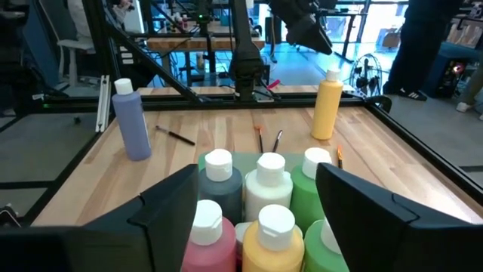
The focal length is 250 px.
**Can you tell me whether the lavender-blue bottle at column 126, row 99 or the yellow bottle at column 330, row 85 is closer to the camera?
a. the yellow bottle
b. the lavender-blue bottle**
b

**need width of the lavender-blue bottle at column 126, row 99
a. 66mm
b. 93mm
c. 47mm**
c

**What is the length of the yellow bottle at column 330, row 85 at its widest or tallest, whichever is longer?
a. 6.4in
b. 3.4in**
a

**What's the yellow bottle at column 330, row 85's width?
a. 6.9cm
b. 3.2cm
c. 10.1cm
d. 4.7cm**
d

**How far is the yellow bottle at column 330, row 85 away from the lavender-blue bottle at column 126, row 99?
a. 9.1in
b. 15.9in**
b

